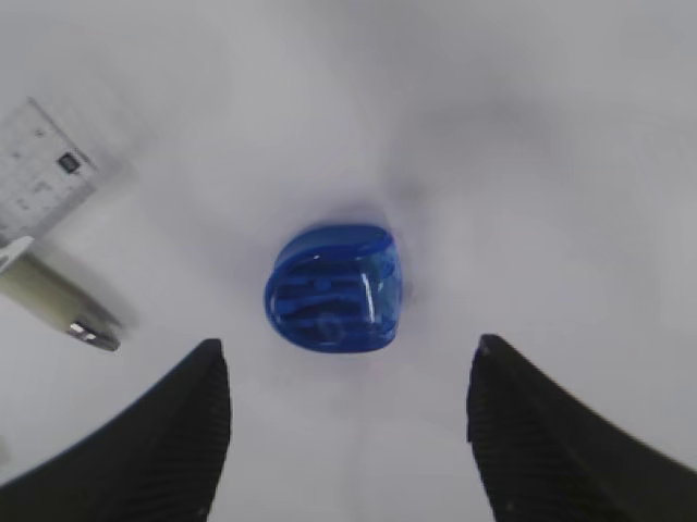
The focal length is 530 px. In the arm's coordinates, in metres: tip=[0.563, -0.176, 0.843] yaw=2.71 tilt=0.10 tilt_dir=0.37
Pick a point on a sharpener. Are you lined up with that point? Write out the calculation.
Sharpener: at (332, 287)
Spot straight below the gripper: (352, 270)
Error right in the image: about -0.006 m
Error up in the image: about -0.006 m
Image right, in the arm's axes = (cos(yaw), sin(yaw)) = (cos(2.71), sin(2.71)) = (-0.908, 0.418)
Image up, in the arm's axes = (-sin(yaw), cos(yaw)) = (-0.418, -0.908)
Move = error right * image right + error up * image up = -0.006 * (-0.908, 0.418) + (-0.006) * (-0.418, -0.908) = (0.008, 0.003) m
Target = tip + move = (0.563, -0.176) + (0.008, 0.003) = (0.571, -0.173) m
Distance to move = sqrt(0.008^2 + 0.003^2) = 0.009 m
Lined up (within 0.02 m)? 0.009 < 0.02, so yes
